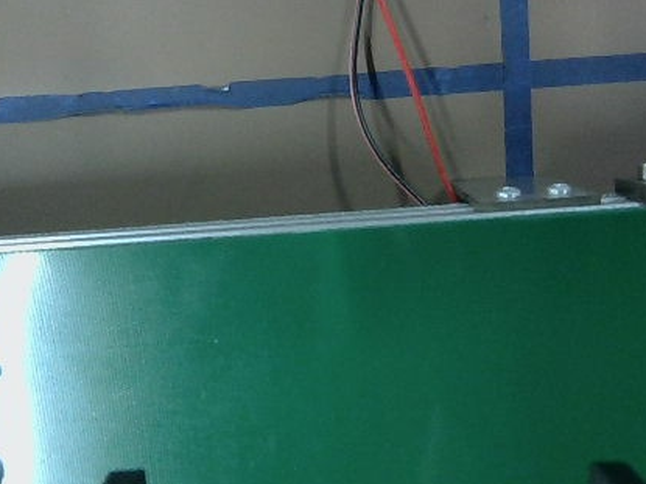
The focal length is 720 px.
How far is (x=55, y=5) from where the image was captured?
0.870 feet

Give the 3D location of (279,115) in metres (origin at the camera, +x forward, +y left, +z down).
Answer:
(0.270, 0.016, -0.047)

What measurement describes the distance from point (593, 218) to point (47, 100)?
0.650ft

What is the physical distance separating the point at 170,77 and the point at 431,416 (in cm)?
15.4

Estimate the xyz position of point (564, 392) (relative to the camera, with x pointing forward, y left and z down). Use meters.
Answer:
(0.212, -0.070, 0.044)

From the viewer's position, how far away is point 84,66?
0.269m

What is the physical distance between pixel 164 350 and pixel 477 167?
0.133 meters

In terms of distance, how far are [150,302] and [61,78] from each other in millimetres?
110

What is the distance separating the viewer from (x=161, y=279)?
0.210 m

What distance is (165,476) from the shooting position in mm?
218

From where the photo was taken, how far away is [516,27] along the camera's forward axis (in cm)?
26.1

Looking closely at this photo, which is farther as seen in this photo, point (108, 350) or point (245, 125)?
point (245, 125)

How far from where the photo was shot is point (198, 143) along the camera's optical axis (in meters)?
0.272

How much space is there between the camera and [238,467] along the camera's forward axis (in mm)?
217

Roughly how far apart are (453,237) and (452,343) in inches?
1.23

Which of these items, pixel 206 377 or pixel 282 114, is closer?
pixel 206 377

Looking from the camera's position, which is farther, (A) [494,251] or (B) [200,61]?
(B) [200,61]

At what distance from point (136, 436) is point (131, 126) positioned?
0.117 meters

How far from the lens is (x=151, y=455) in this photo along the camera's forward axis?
218 mm

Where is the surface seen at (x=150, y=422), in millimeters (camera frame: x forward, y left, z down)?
(216, 51, 54)

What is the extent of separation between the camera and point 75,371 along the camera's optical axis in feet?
0.705
